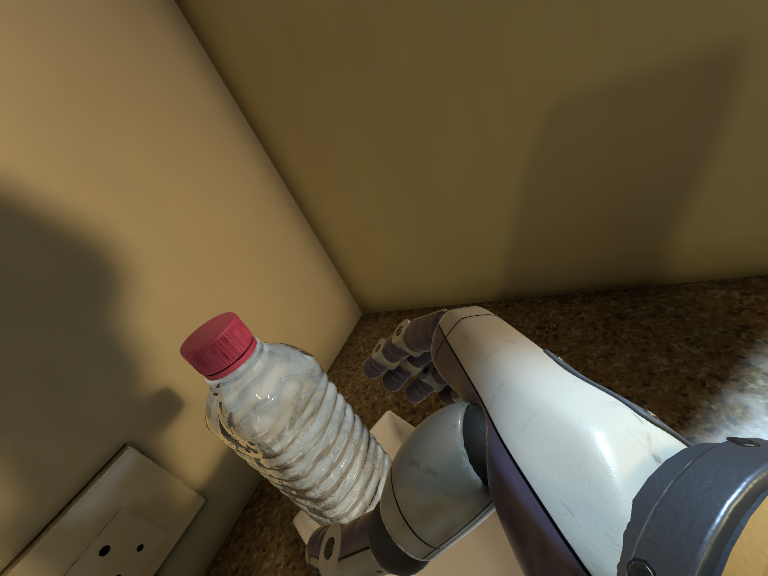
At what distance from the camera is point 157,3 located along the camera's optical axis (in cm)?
32.2

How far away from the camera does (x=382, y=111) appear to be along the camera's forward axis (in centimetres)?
32.9

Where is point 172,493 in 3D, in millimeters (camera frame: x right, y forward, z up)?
(-177, 276, -172)

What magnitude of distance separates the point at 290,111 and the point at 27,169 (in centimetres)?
22.8

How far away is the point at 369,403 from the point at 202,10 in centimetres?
44.4

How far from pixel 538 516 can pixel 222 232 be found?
36.5 cm

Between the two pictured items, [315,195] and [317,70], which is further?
[315,195]

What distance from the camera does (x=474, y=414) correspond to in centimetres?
9.3

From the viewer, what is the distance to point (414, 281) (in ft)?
1.489

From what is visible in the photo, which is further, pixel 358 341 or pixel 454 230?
pixel 358 341

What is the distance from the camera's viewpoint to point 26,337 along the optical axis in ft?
0.728

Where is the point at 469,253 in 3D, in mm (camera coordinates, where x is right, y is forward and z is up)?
(102, 394, 41)

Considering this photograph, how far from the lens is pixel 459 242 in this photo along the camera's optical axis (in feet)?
1.279

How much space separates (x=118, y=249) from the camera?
0.890 ft

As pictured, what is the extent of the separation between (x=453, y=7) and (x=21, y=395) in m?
0.416

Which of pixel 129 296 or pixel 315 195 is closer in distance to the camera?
pixel 129 296

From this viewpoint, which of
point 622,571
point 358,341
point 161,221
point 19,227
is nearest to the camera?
point 622,571

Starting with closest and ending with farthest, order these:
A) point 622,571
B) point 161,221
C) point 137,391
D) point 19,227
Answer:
point 622,571
point 19,227
point 137,391
point 161,221

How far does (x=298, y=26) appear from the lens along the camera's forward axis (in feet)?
1.015

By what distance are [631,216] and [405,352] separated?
10.60 inches

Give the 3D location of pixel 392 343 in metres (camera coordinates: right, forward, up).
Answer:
(0.005, 0.187, -0.031)

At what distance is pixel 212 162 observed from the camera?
1.148ft

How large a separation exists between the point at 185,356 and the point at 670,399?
32.5cm
